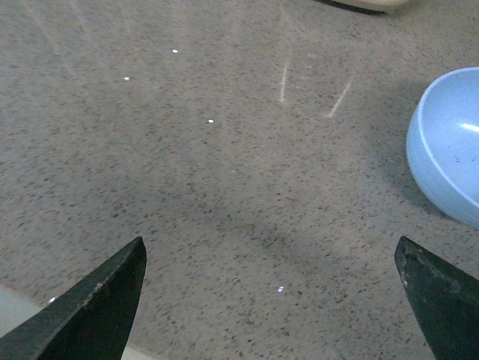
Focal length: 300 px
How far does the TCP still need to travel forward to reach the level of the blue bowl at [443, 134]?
It's 17.5 centimeters.

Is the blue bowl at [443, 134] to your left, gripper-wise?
Nope

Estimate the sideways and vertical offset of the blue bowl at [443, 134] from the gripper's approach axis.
It's 17.5 centimeters to the right and 2.5 centimeters down in the gripper's frame.

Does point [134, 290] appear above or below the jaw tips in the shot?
Point [134, 290] appears below the jaw tips in the shot.

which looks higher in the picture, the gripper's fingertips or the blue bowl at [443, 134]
The blue bowl at [443, 134] is higher in the picture.

